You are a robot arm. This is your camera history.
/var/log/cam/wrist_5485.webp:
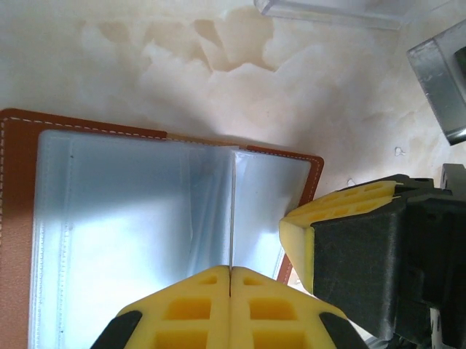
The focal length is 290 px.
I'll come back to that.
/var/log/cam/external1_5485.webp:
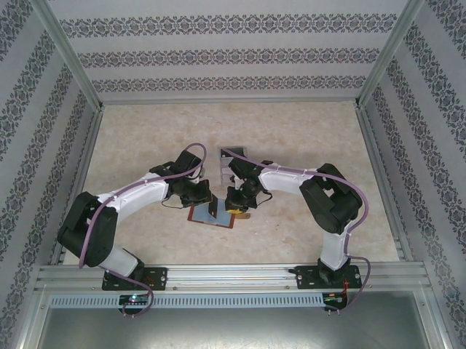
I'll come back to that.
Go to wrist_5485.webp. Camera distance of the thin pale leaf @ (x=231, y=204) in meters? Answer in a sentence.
The thin pale leaf @ (x=231, y=204) has a depth from the camera of 0.15 meters.
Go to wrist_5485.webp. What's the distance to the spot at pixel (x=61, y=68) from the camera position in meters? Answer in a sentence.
The photo places the spot at pixel (x=61, y=68) at a depth of 0.10 meters.
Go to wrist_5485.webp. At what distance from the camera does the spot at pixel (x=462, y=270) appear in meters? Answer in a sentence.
The photo places the spot at pixel (x=462, y=270) at a depth of 0.10 meters.
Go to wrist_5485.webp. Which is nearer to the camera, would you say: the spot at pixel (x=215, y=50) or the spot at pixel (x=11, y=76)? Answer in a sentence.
Weighing the spot at pixel (x=215, y=50) against the spot at pixel (x=11, y=76) for camera distance, the nearer is the spot at pixel (x=11, y=76).
